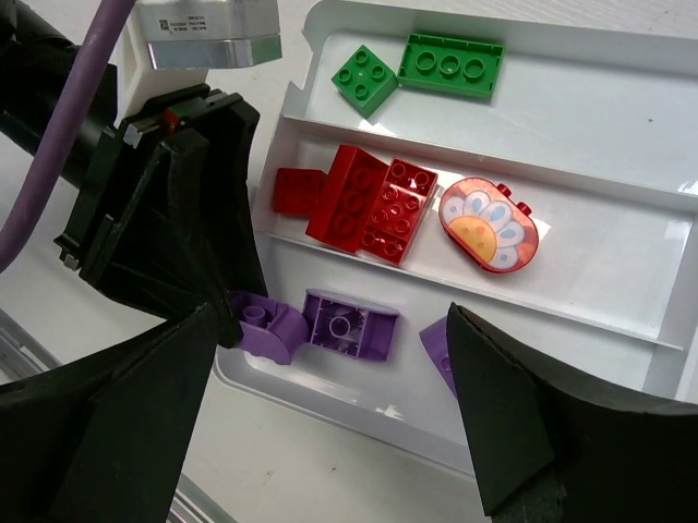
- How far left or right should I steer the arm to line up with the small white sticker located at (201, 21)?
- left by 47 mm
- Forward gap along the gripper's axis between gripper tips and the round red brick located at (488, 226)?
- 95 mm
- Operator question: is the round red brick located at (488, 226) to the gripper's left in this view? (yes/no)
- no
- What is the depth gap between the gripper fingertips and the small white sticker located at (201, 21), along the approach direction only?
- 80 mm
